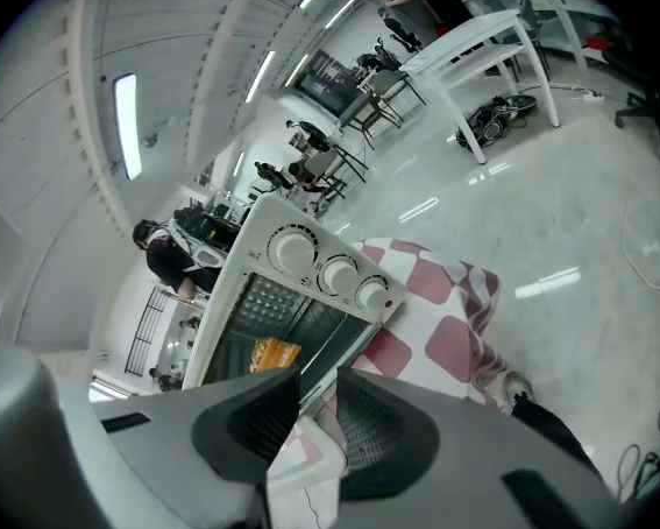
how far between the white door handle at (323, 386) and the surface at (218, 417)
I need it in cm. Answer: around 32.1 cm
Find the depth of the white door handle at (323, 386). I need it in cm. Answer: around 29.9 cm
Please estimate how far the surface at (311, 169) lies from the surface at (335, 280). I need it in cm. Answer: around 246.6 cm
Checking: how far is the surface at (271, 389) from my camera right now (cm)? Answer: around 6.9 cm
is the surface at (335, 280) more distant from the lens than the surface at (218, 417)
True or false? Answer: true
